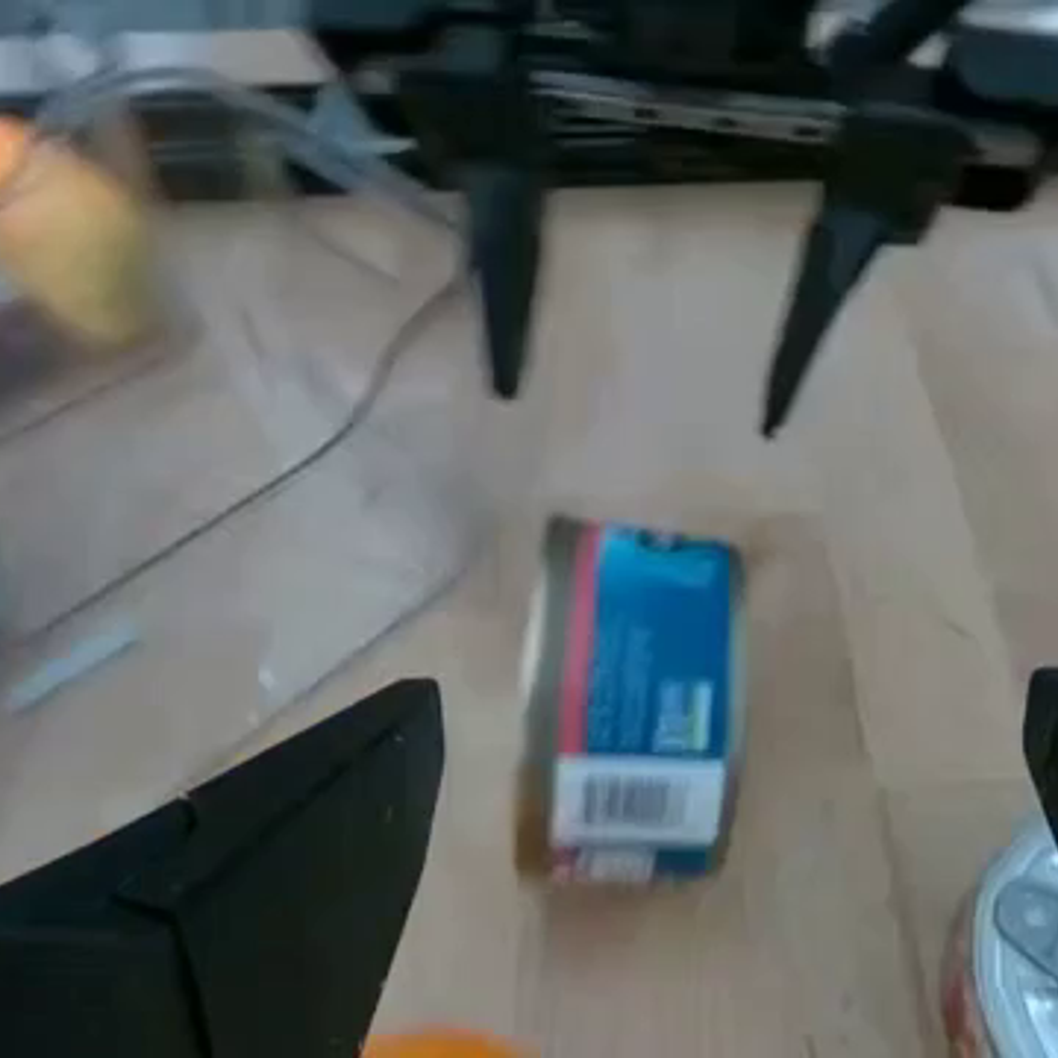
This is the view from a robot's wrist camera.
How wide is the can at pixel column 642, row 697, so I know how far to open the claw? 41 mm
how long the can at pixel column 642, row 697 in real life 74 mm
